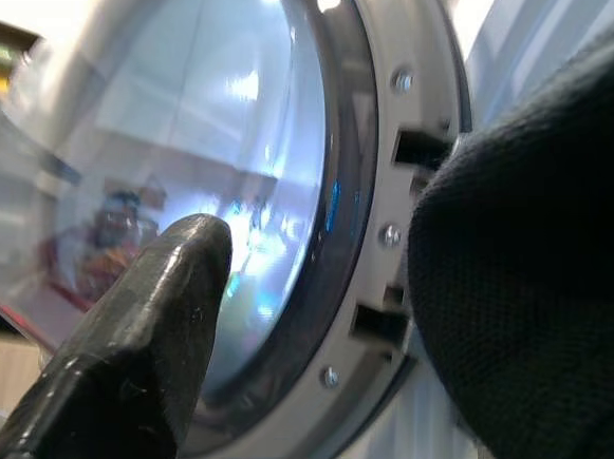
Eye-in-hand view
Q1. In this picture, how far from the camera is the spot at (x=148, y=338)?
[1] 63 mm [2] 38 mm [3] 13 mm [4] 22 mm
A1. 1

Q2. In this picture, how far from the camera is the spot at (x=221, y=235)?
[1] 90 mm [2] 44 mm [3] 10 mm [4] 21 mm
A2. 1

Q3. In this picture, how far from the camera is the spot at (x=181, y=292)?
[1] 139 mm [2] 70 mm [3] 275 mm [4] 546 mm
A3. 2

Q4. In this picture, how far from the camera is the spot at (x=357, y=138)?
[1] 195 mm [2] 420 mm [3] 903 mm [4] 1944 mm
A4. 1

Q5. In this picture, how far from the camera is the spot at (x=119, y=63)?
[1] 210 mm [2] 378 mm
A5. 2

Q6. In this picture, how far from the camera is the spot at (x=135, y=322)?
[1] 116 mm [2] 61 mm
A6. 2

